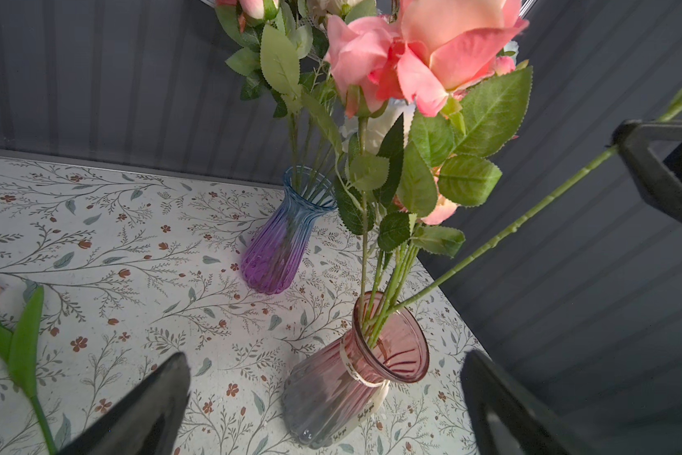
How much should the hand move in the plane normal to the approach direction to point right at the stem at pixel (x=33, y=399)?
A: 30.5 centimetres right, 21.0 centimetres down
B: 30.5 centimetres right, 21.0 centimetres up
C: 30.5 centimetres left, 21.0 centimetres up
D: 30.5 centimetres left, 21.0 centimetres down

D

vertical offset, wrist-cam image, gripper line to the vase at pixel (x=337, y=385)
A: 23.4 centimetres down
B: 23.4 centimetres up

A

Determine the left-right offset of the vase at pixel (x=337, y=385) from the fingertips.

1.7 centimetres right

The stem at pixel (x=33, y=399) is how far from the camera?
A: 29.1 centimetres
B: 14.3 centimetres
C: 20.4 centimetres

A

